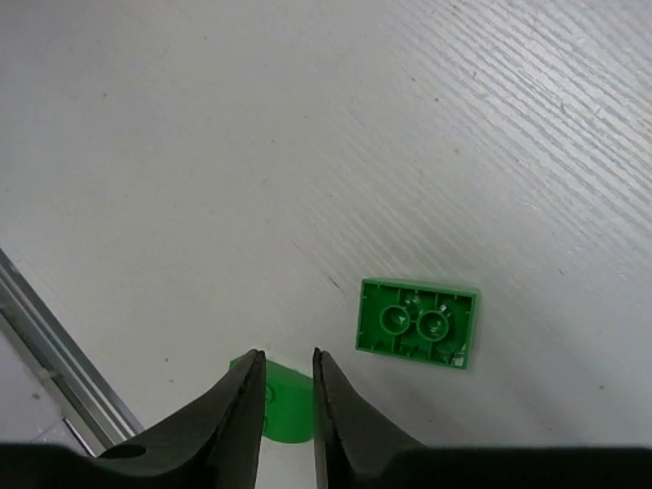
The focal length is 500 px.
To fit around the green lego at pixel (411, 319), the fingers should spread 5 cm.
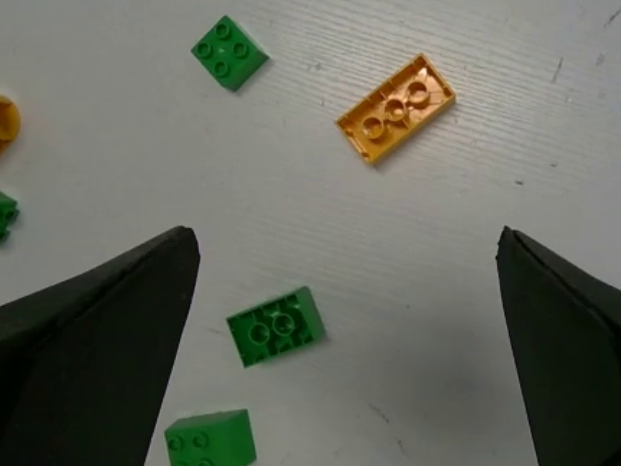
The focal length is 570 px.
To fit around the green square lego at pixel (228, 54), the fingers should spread 4 cm.
